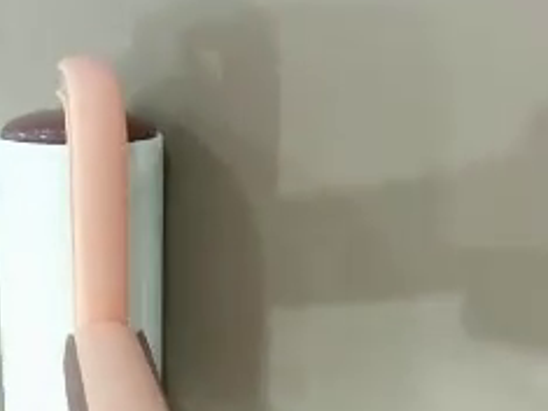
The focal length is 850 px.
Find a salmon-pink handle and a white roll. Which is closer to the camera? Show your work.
Salmon-pink handle: at (89, 82), depth ~ 17.3 cm
White roll: at (31, 171), depth ~ 19.4 cm
Compare the depths: 17.3 < 19.4
Closer: salmon-pink handle
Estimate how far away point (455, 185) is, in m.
0.18
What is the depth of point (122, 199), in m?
0.18
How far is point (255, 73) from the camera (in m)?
0.21
